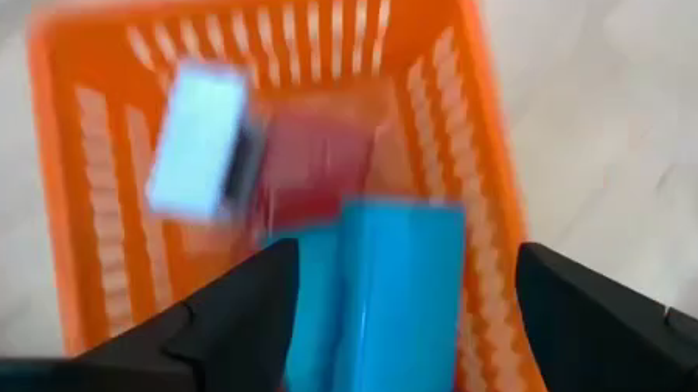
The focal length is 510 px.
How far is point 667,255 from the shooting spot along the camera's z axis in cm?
18.9

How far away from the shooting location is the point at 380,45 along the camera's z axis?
155mm

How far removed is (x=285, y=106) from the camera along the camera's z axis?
177 mm

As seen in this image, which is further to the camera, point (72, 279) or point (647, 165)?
point (647, 165)

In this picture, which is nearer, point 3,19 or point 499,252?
point 499,252

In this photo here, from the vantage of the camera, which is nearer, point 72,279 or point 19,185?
point 72,279

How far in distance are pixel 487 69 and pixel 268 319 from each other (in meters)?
0.09

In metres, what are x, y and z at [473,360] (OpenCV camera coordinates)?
(0.039, 0.051, 0.159)

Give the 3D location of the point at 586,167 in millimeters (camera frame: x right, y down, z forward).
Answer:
(90, -11, 188)

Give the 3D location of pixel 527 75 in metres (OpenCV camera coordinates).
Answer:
(0.068, -0.046, 0.188)

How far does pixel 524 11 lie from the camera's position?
0.19 meters

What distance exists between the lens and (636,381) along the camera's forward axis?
0.218 feet

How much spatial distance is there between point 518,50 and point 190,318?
6.41 inches

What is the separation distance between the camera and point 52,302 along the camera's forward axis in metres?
0.17

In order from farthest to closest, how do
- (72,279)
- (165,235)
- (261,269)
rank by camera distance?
(165,235), (72,279), (261,269)

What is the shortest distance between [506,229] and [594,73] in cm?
9.5

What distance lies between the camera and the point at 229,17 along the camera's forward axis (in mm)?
124

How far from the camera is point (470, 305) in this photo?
15.7 cm

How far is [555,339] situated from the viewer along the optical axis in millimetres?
88

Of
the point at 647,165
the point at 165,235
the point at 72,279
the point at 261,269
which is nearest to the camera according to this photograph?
the point at 261,269

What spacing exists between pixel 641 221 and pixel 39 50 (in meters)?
0.20

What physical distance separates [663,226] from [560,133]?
54 millimetres

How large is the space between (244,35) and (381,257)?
7.0cm
